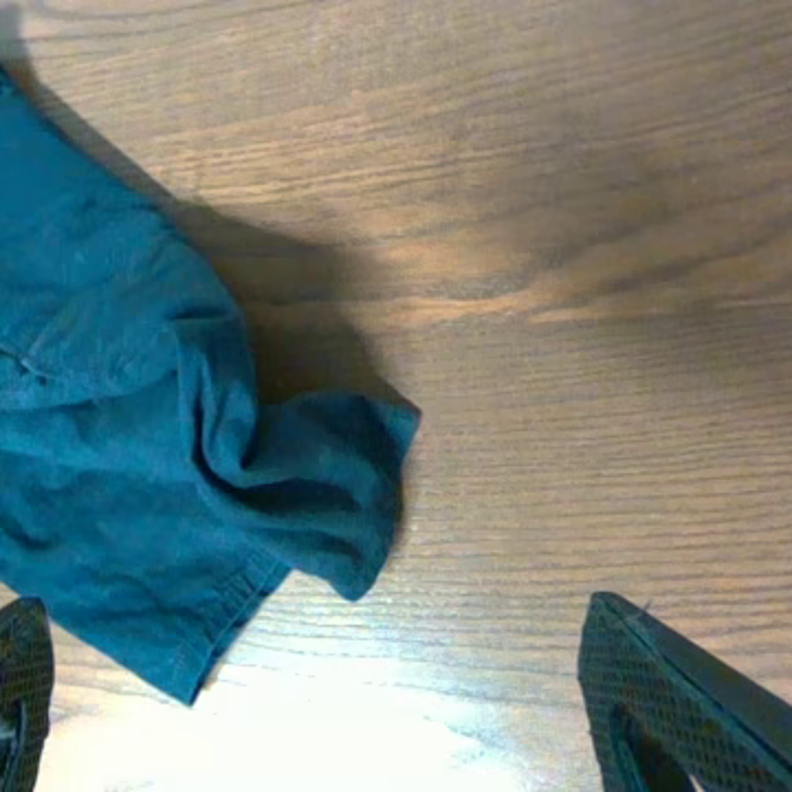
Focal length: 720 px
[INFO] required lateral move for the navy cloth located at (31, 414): Left
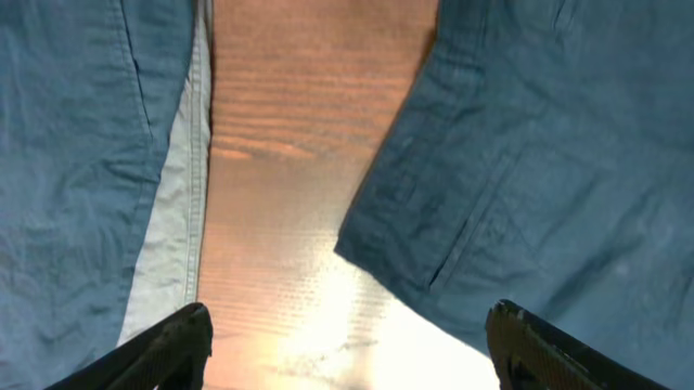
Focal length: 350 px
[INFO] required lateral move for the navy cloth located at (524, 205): Right
